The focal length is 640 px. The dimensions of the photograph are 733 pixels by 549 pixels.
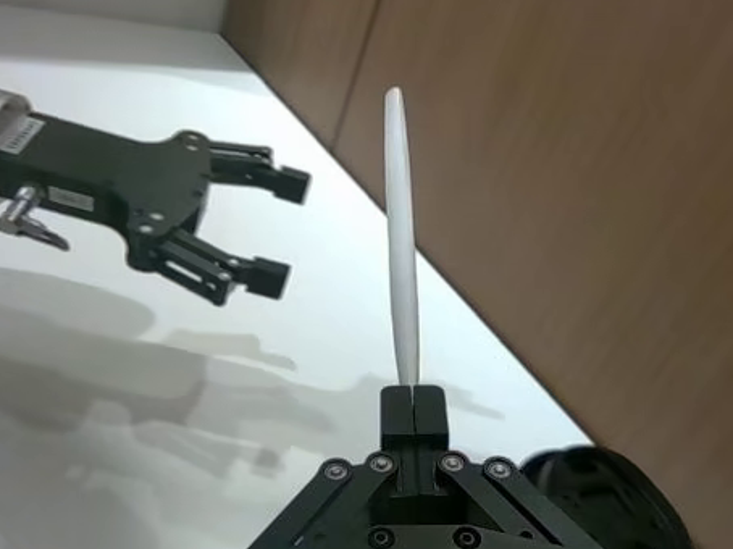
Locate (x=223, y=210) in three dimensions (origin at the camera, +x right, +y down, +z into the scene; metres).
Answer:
(-0.127, -0.057, 0.565)

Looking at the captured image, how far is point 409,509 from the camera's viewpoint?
0.482 ft

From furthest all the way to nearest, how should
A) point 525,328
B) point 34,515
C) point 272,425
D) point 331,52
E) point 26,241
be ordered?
point 331,52
point 525,328
point 26,241
point 272,425
point 34,515

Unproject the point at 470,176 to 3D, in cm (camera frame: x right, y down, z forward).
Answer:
(8.7, -8.2, 52.9)

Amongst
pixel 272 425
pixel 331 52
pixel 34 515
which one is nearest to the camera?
pixel 34 515

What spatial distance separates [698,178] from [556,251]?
0.116m

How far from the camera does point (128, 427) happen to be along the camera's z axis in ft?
1.190

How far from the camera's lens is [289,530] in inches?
5.21

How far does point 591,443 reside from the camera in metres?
0.467

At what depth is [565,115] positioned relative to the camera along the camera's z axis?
17.62 inches

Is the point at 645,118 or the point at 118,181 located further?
the point at 645,118

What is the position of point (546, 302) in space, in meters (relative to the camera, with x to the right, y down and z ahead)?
(0.138, 0.022, 0.486)

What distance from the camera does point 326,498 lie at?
14.3 cm

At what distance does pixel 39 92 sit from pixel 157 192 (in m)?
0.409

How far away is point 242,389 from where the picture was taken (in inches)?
16.17

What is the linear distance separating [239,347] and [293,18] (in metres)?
0.424

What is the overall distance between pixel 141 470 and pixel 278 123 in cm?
48.0

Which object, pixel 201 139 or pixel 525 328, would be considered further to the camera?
pixel 525 328

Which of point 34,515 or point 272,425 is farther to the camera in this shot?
point 272,425

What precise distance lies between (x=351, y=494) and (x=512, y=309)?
1.281 ft

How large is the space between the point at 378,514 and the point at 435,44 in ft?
1.544

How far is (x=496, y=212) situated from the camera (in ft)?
1.680

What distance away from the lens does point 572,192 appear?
0.453m
